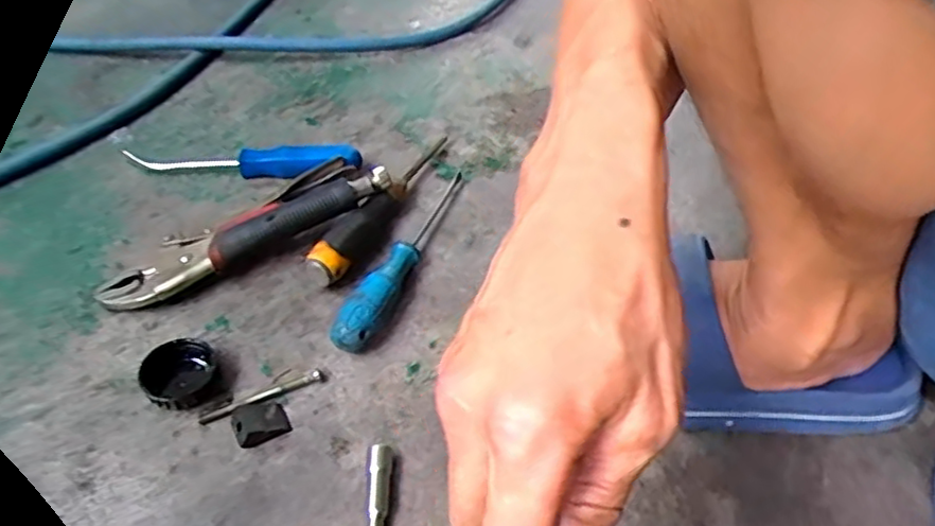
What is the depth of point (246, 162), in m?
0.558
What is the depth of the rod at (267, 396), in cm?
42.3
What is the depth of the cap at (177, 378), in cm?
42.3
